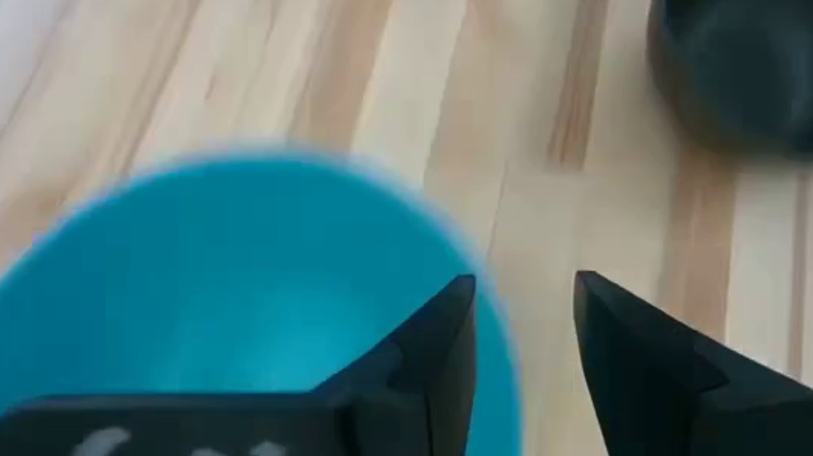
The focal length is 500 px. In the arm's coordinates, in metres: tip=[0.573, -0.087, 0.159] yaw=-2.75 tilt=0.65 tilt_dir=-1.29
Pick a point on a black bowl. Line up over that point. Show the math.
Black bowl: pixel (803, 35)
Spot straight below the gripper: (474, 332)
Offset right in the picture ≈ 0.192 m
Offset up in the picture ≈ 0.169 m
Picture right, in the arm's axes = (cos(yaw), sin(yaw)) = (cos(-2.75), sin(-2.75)) = (-0.924, -0.382)
Picture up, in the arm's axes = (-sin(yaw), cos(yaw)) = (0.382, -0.924)
Move = offset right * picture right + offset up * picture up = 0.192 * (-0.924, -0.382) + 0.169 * (0.382, -0.924) = (-0.113, -0.230) m
New position = tip + move = (0.573, -0.087) + (-0.113, -0.230) = (0.460, -0.317) m
Distance to move = sqrt((-0.113)^2 + (-0.230)^2) = 0.256 m
Lined up before moving (within 0.02 m)? 0.256 >= 0.02, so no
